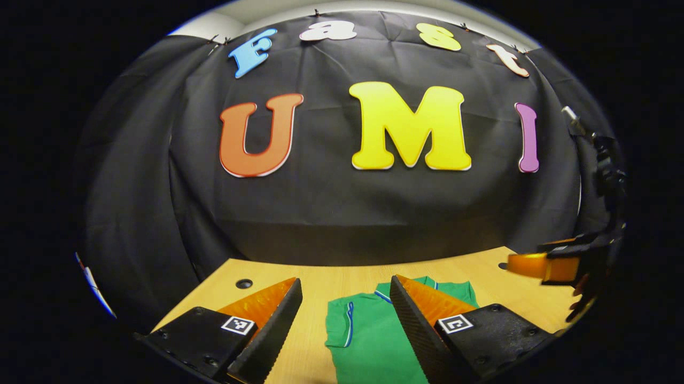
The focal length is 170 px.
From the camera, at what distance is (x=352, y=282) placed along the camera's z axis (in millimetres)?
400

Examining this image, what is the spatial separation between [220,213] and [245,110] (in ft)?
1.190

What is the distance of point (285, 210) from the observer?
0.437m

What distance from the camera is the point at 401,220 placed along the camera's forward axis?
44.1cm

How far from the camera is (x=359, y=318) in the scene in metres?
0.265

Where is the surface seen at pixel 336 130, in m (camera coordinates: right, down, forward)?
(-0.012, -0.172, 0.385)

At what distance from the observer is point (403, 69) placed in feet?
1.084

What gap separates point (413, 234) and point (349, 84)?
19.75 inches

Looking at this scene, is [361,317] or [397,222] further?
[397,222]

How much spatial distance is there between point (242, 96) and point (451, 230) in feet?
2.593

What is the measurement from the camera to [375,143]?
0.390 m

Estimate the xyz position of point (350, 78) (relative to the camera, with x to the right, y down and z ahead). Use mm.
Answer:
(24, -342, 347)

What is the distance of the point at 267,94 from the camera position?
0.360 metres

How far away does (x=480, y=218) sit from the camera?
0.437m

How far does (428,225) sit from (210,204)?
68.0 cm

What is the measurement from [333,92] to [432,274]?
0.620m

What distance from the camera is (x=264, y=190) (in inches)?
16.64

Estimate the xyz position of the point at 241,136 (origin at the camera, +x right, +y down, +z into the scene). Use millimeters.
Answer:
(-271, -177, 386)

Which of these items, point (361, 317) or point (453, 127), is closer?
point (361, 317)

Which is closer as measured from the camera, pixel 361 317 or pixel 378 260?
pixel 361 317

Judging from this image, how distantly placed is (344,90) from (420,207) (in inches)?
15.82
